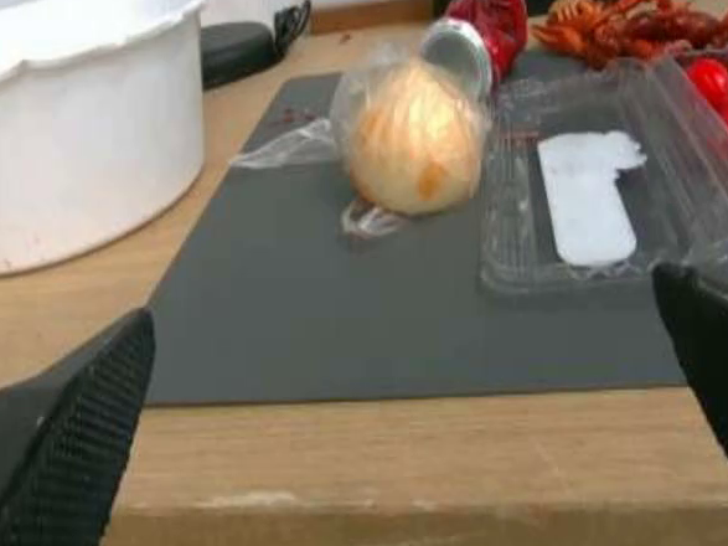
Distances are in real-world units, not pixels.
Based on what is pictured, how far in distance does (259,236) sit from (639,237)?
0.191 m

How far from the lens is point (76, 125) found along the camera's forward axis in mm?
313

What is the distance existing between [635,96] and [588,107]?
0.094 feet

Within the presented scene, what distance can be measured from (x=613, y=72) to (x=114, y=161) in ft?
1.028

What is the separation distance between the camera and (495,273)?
0.261m

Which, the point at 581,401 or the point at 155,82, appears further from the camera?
the point at 155,82

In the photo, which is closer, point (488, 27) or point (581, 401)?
point (581, 401)

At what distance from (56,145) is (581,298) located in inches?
10.43

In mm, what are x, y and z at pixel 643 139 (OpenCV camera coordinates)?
(156, -56, 340)

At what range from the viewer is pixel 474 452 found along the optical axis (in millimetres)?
199

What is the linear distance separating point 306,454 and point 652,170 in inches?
8.52

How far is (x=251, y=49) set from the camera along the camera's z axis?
0.623 m

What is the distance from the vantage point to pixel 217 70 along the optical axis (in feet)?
1.982

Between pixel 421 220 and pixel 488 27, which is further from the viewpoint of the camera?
pixel 488 27

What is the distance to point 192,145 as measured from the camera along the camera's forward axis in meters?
0.394

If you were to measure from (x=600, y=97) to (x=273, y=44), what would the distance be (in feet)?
1.223

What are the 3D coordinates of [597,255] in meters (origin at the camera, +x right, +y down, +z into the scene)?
(0.103, -0.006, 0.270)

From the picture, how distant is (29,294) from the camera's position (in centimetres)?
32.3

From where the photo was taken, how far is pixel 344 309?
271mm

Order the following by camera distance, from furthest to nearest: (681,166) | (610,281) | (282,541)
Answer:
(681,166), (610,281), (282,541)

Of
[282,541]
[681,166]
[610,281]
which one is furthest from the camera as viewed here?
[681,166]

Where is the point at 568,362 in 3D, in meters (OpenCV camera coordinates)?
(0.075, 0.025, 0.224)

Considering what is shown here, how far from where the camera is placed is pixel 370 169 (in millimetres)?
323
